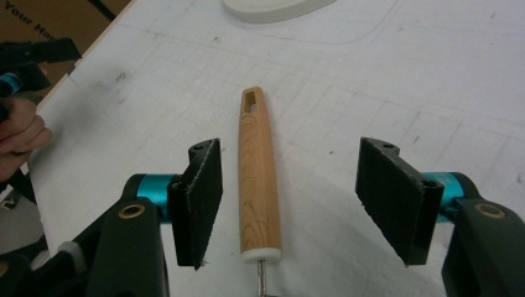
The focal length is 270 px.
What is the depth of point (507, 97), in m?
0.13
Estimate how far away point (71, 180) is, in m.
0.29
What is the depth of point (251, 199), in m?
0.15
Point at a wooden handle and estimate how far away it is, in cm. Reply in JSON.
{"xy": [258, 182], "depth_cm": 15.4}
